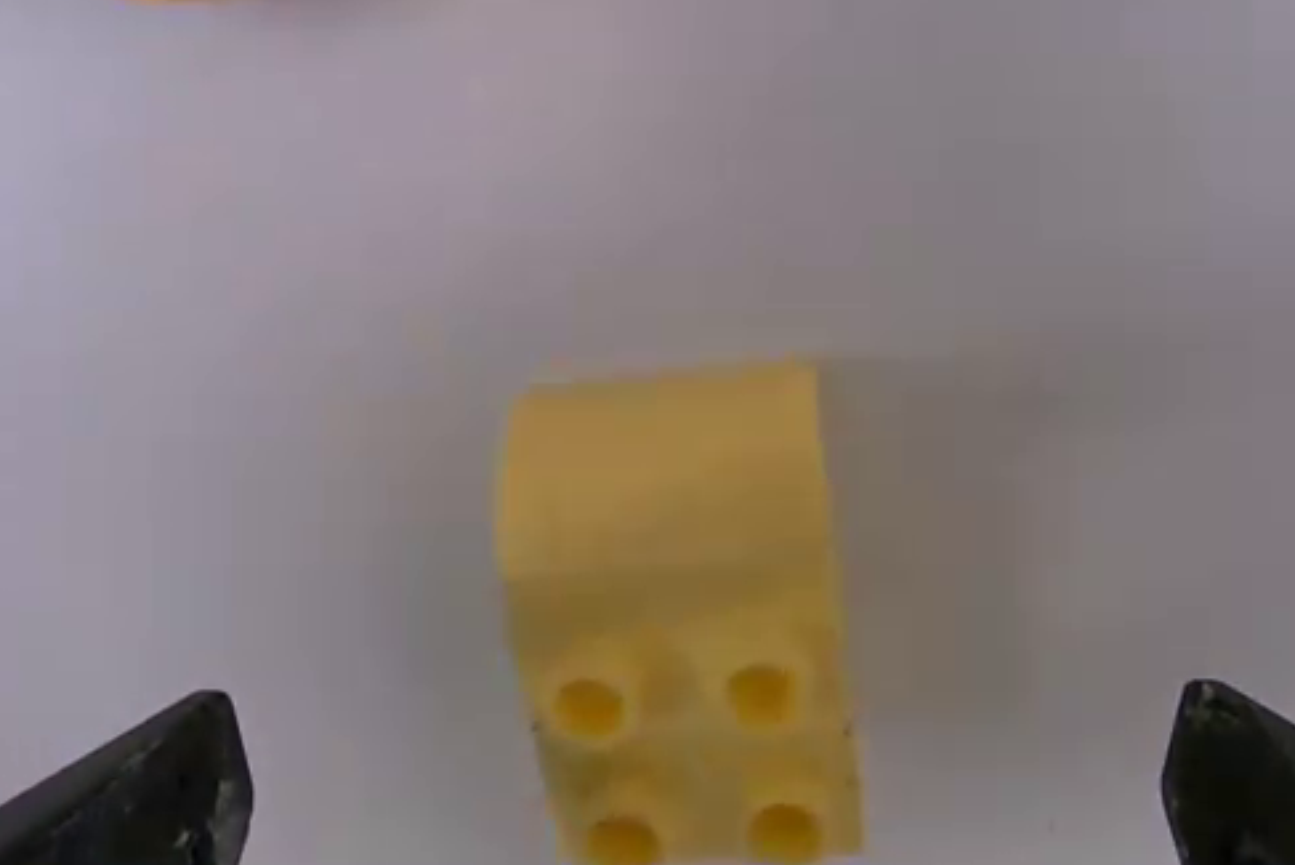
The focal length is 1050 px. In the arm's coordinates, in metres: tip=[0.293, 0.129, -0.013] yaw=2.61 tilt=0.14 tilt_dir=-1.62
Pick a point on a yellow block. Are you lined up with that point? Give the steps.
Yellow block: pixel (666, 549)
Going straight down, the gripper lands at: (711, 734)
Error right in the image ≈ -0.004 m
Error up in the image ≈ 0.017 m
Image right, in the arm's axes = (cos(yaw), sin(yaw)) = (cos(2.61), sin(2.61)) = (-0.862, 0.507)
Image up, in the arm's axes = (-sin(yaw), cos(yaw)) = (-0.507, -0.862)
Move = error right · image right + error up · image up = -0.004 · (-0.862, 0.507) + 0.017 · (-0.507, -0.862) = (-0.005, -0.017) m
New position = tip + move = (0.293, 0.129) + (-0.005, -0.017) = (0.288, 0.112) m
Distance to move = √((-0.005)² + (-0.017)²) = 0.018 m
Lined up (within 0.02 m)? 0.018 < 0.02, so yes
